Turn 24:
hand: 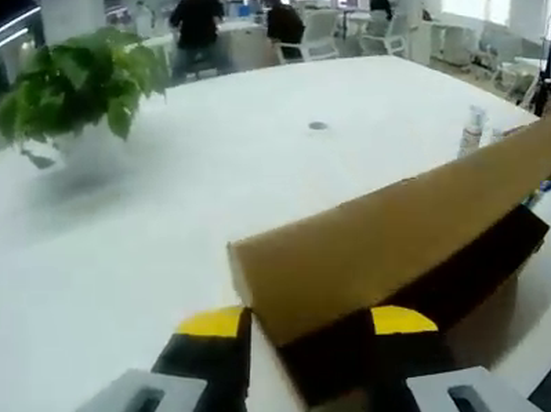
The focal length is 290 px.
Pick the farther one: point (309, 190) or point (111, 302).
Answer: point (309, 190)
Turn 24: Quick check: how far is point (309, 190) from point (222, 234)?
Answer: 14.6cm
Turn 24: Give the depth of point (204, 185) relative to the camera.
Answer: 47.6cm
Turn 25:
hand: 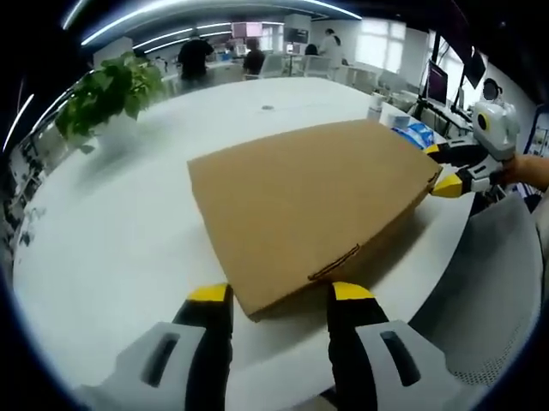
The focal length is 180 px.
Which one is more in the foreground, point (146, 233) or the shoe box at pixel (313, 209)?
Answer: the shoe box at pixel (313, 209)
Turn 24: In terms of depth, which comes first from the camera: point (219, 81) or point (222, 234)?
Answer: point (222, 234)
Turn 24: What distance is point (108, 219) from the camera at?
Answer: 42.7cm
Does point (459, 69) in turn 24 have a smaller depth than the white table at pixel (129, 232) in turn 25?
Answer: no
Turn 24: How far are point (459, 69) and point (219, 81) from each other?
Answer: 422.8cm
